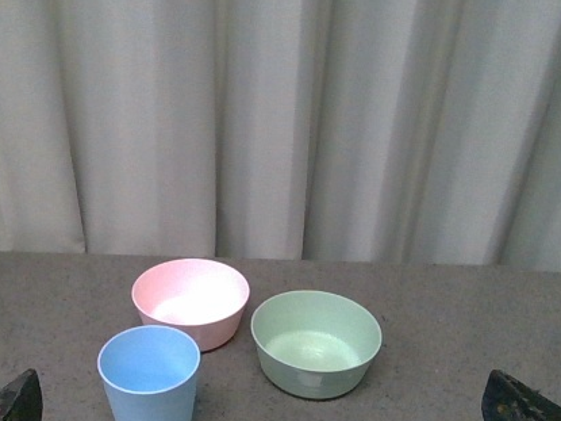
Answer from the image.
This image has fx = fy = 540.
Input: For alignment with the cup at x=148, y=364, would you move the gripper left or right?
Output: My answer: left.
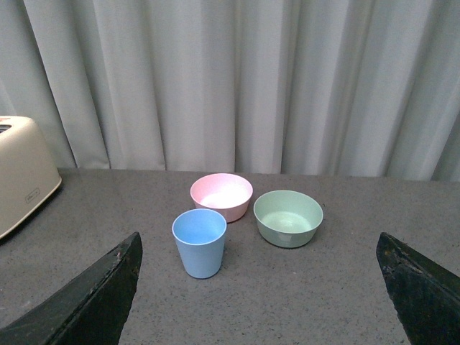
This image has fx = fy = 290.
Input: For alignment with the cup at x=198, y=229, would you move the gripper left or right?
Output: My answer: left.
